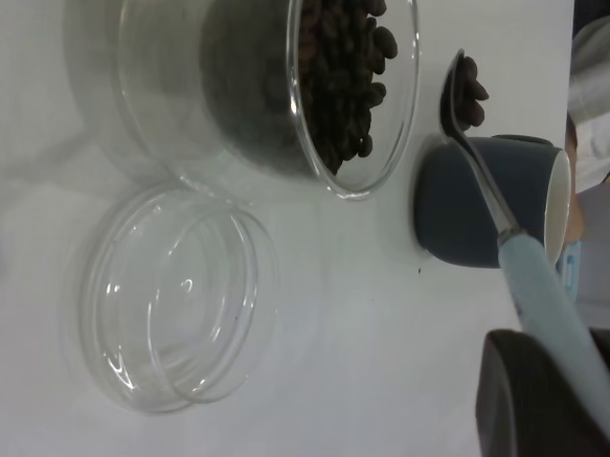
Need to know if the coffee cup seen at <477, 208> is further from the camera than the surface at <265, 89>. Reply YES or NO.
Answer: YES
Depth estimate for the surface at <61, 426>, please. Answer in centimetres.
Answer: 21.8 cm
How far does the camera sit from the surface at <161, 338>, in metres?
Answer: 0.254 m
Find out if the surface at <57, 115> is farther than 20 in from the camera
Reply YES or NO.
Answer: NO
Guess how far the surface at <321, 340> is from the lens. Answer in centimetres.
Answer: 36.3 cm
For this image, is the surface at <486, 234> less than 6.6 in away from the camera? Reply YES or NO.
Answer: NO
